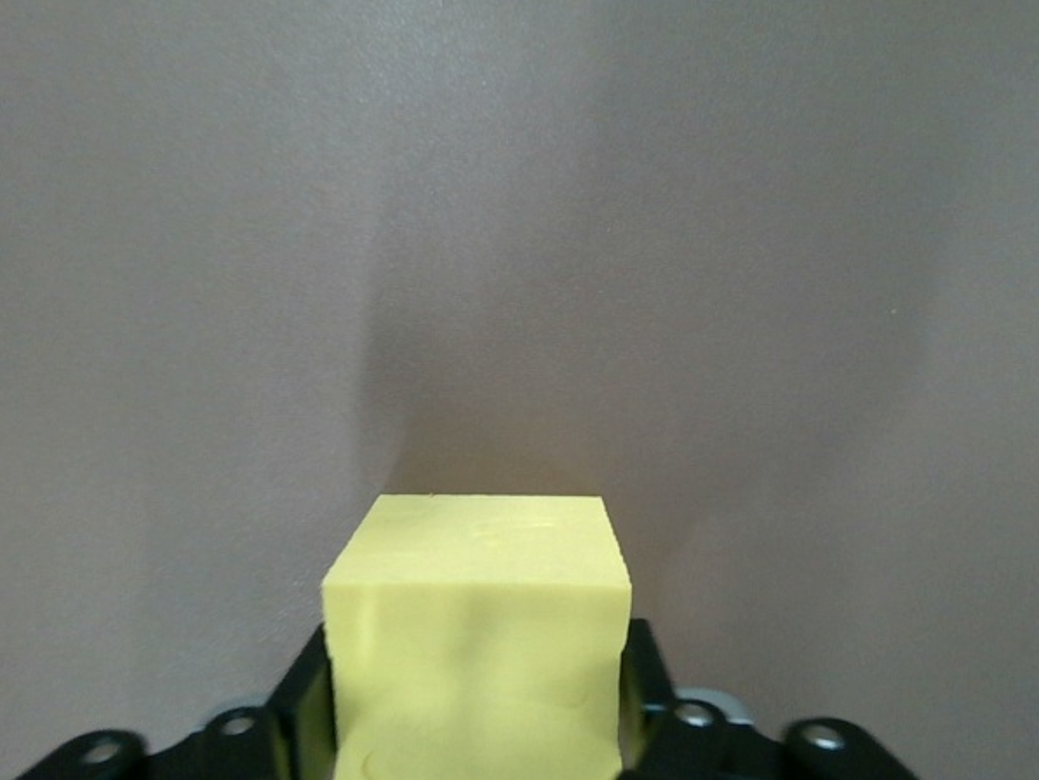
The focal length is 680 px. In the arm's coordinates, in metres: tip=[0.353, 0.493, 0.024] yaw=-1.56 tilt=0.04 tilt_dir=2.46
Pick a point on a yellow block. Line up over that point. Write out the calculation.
Yellow block: pixel (475, 592)
Going straight down, the gripper lands at: (483, 648)
Error right in the image ≈ 0.002 m
Error up in the image ≈ 0.029 m
Image right, in the arm's axes = (cos(yaw), sin(yaw)) = (cos(-1.56), sin(-1.56)) = (0.011, -1.000)
Image up, in the arm's axes = (-sin(yaw), cos(yaw)) = (1.000, 0.011)
Move = error right × image right + error up × image up = 0.002 × (0.011, -1.000) + 0.029 × (1.000, 0.011) = (0.029, -0.002) m
Target = tip + move = (0.353, 0.493) + (0.029, -0.002) = (0.382, 0.491) m
Distance to move = √(0.029² + (-0.002)²) = 0.029 m
Lined up to begin with (within 0.02 m)? 0.029 ≥ 0.02, so no
